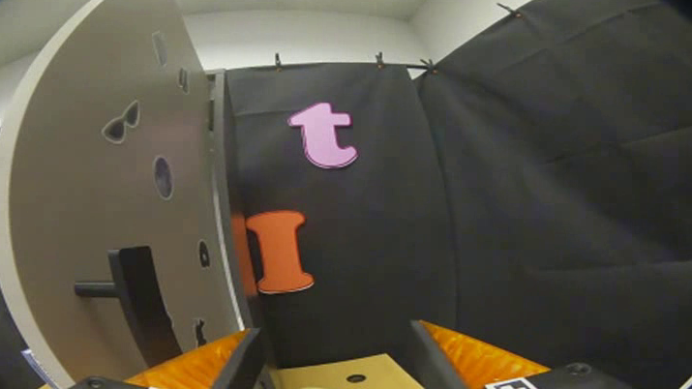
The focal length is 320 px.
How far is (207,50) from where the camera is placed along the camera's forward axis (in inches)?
70.29

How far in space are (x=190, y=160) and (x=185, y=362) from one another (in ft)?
1.175

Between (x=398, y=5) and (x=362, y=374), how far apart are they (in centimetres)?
271.5

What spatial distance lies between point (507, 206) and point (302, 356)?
0.851 metres

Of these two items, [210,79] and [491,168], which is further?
[491,168]

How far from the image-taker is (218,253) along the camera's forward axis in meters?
0.441

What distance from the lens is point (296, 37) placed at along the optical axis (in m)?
1.978

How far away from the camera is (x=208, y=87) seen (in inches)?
19.97

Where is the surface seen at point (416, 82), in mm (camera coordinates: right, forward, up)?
(292, 1214, 532)

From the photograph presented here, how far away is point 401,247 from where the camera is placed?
3.296 ft

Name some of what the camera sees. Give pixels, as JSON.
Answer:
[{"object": "white cabinet door", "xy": [109, 182]}]

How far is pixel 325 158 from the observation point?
3.347ft

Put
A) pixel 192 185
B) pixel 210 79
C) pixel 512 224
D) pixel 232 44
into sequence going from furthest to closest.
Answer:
pixel 232 44
pixel 512 224
pixel 210 79
pixel 192 185

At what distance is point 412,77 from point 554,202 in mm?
793

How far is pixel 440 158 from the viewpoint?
1.113 metres

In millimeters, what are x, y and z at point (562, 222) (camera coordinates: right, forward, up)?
(593, 718, -69)

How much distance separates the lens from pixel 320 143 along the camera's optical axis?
1.026m

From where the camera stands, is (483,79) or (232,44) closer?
(483,79)
